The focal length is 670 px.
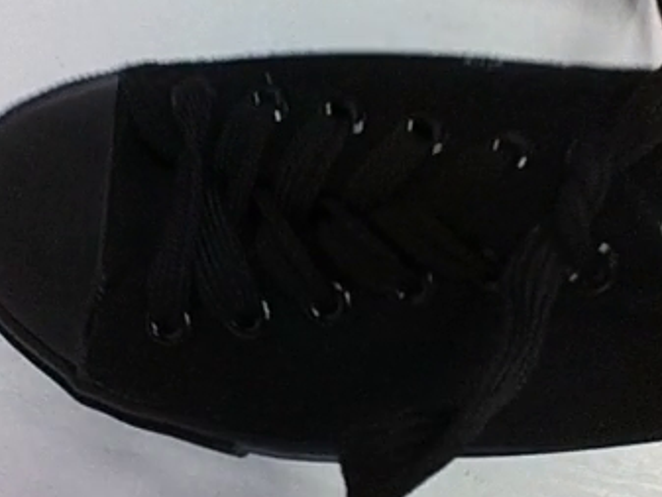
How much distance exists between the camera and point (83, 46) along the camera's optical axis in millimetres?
198

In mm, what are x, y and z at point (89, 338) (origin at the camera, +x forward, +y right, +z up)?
(134, -51, -19)

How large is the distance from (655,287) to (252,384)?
76 millimetres

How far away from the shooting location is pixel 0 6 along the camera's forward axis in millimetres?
212

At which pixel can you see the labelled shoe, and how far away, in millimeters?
[38,219], 140 millimeters

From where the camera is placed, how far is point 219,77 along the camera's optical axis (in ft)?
0.45

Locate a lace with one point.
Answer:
(450, 415)

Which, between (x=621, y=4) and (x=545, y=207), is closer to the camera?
(x=545, y=207)

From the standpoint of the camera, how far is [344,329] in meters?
0.12

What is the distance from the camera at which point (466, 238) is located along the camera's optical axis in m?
0.11

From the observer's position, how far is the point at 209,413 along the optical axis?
0.435 feet

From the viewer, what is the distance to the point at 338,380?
125mm

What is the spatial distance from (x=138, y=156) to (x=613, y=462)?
0.13 metres

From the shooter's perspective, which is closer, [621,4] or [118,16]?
[621,4]

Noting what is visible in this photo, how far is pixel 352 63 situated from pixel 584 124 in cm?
4.9

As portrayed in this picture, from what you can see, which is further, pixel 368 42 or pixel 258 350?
pixel 368 42

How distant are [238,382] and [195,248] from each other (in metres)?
0.03

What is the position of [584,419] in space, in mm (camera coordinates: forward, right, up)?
(109, 44, -31)

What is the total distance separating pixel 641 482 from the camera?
139 millimetres
